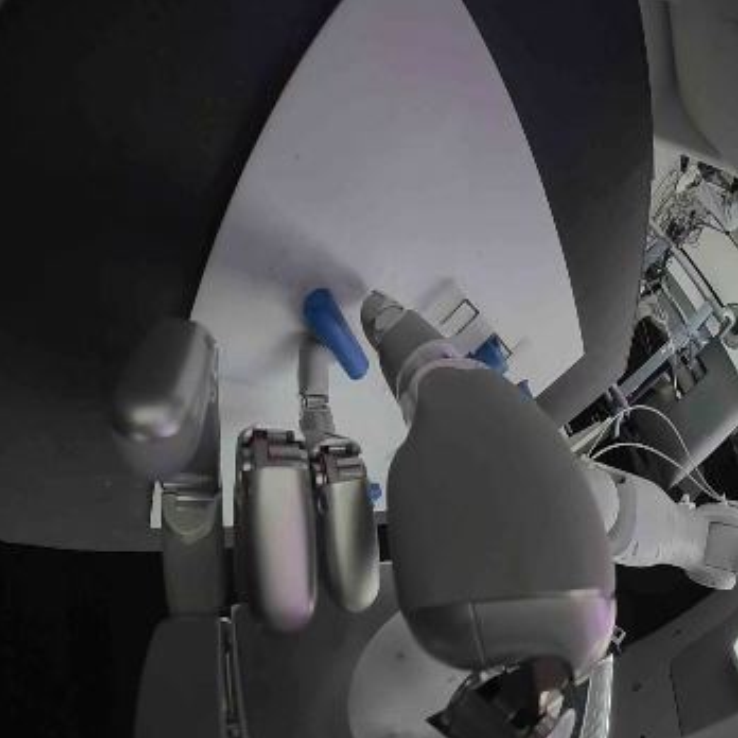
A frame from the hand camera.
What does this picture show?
A grey robotic hand is reaching over a white surface, with a blue rod-shaped object between its fingertips.
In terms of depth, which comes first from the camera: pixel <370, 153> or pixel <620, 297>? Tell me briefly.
Going with pixel <370, 153>.
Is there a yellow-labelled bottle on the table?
No, no yellow-labelled bottle is visible.
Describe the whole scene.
A metallic grey robotic hand reaches over a white tabletop, with a blue rod-shaped piece by its fingertips. A white item with rectangular openings and more blue pieces are on the table, partly hidden behind the thumb. Dark areas surround the white surface, and cables and equipment can be seen off to the right.
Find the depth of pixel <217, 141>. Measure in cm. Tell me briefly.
Close to 7.9 cm.
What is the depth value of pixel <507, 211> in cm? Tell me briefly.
Around 13.4 cm.
